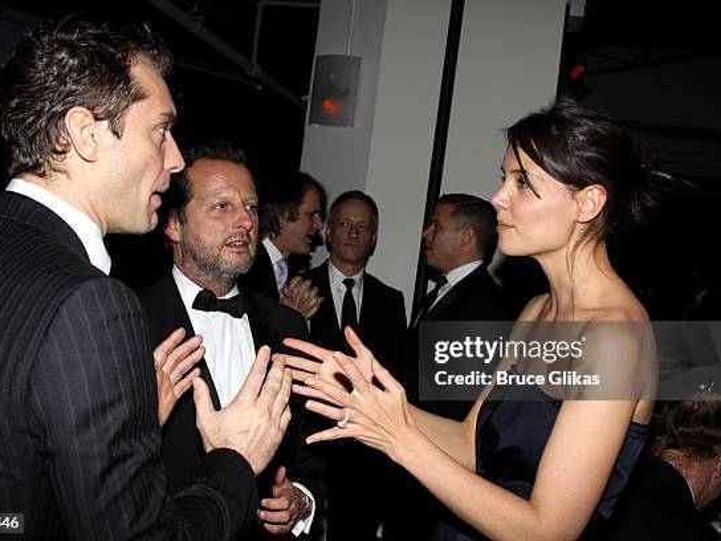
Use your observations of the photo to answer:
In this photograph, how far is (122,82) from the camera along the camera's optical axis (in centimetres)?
142

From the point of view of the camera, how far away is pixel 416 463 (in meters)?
1.60

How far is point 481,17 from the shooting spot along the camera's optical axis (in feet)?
14.1

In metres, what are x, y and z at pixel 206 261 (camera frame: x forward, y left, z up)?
(2.33, 0.53, 0.03)

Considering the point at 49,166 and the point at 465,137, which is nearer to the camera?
the point at 49,166

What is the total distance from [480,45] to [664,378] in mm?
2250

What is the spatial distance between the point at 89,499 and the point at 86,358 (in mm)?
229

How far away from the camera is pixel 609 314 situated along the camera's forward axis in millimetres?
1779

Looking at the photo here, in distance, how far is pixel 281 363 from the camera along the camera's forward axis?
5.11 ft

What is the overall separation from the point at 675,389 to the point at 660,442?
0.50 metres

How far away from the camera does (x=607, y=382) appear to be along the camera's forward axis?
1641mm

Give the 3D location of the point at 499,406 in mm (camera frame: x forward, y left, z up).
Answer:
(2015, -404, -396)

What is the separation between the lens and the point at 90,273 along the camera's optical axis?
3.85ft

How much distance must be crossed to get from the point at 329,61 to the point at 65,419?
146 inches

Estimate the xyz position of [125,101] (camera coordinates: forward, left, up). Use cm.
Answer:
(142, 49, 35)

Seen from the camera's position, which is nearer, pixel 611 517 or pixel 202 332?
pixel 611 517

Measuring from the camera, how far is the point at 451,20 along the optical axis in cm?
352

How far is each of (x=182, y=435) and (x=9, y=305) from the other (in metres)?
0.96

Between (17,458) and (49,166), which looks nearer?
(17,458)

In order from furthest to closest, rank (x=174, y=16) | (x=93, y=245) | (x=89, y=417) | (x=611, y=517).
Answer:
(x=174, y=16) → (x=611, y=517) → (x=93, y=245) → (x=89, y=417)

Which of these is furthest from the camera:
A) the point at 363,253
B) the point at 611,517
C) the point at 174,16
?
the point at 174,16

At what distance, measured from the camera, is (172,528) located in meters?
1.22

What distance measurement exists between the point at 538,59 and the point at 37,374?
386 cm
